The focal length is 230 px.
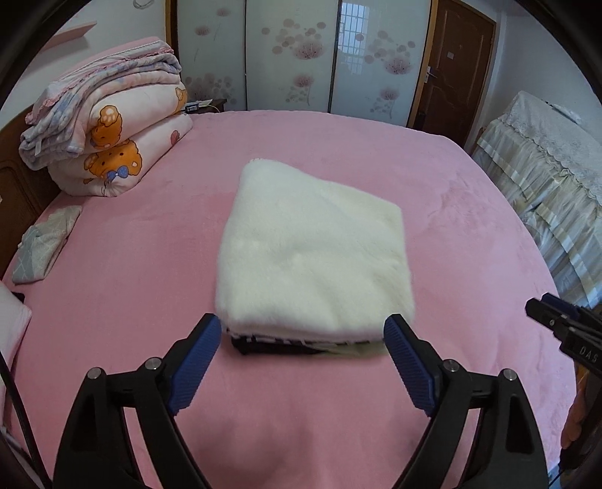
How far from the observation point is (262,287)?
0.32 meters

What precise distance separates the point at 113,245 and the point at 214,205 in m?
0.35

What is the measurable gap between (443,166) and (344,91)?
1141mm

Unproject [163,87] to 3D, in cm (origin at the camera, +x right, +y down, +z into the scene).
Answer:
(-53.7, -66.2, 61.3)

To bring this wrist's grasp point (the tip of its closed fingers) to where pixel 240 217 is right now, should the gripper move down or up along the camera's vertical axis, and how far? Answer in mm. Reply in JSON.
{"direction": "up", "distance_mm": 100}

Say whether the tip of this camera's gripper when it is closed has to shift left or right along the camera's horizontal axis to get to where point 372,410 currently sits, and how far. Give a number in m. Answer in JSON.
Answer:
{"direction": "right", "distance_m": 0.126}

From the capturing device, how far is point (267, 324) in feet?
1.03

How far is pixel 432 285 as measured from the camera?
0.49 metres

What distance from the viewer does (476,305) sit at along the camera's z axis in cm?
44.0

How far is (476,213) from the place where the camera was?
2.213 ft

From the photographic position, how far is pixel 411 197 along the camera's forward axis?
711 mm

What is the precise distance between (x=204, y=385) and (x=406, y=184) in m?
0.86

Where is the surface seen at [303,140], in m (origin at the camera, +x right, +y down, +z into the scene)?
(0.017, -0.524, 0.963)

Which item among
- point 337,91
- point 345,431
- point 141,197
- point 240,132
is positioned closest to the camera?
point 345,431

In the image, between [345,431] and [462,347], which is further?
[462,347]

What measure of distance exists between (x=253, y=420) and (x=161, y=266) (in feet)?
1.36

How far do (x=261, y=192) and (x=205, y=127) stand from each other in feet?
3.35

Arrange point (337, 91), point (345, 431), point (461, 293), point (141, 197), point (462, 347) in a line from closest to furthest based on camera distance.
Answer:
point (345, 431), point (462, 347), point (461, 293), point (141, 197), point (337, 91)

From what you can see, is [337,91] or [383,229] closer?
[383,229]

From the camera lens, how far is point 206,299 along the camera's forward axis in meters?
0.46

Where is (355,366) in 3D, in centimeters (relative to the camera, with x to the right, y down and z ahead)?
(10.2, 20.3, 38.1)

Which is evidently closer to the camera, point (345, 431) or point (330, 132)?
point (345, 431)

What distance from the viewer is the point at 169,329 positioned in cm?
40.9

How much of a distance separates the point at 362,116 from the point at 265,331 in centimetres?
195.2

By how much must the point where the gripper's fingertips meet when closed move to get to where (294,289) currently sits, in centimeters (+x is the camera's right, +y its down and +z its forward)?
(-0.8, 1.4, 19.6)

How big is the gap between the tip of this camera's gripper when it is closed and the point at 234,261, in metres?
0.23

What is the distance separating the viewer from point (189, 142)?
943 millimetres
